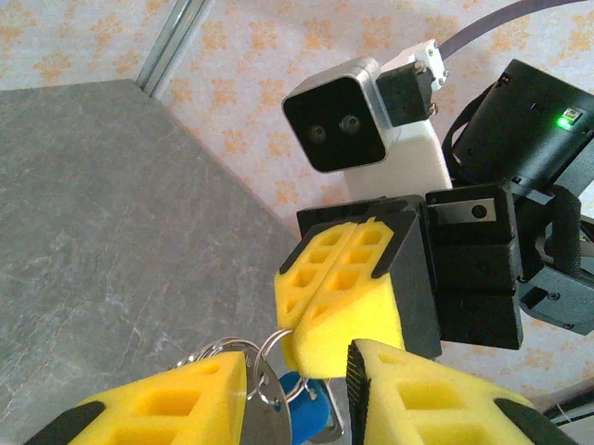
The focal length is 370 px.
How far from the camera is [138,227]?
47.6cm

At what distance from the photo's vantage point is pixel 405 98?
0.15m

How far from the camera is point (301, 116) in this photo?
0.17 meters

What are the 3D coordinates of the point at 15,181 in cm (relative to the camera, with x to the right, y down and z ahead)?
(-30.9, -4.7, 40.3)

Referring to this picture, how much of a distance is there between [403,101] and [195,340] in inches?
14.55

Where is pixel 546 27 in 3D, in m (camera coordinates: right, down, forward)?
(0.348, -0.269, 0.497)

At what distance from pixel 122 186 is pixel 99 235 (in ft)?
0.31

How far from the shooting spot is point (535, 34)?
0.50 m

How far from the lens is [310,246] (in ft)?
0.52

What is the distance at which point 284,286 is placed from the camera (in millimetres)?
140

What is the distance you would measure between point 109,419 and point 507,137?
8.39 inches

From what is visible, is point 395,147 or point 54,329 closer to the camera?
point 395,147

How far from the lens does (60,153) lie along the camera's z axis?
46.6 centimetres

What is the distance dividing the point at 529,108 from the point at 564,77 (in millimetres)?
446

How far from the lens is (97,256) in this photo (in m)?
0.41

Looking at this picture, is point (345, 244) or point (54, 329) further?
point (54, 329)

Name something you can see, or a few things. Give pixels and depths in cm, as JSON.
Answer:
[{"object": "blue key", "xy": [302, 394], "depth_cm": 11.7}]

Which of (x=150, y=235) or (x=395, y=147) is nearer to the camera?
(x=395, y=147)
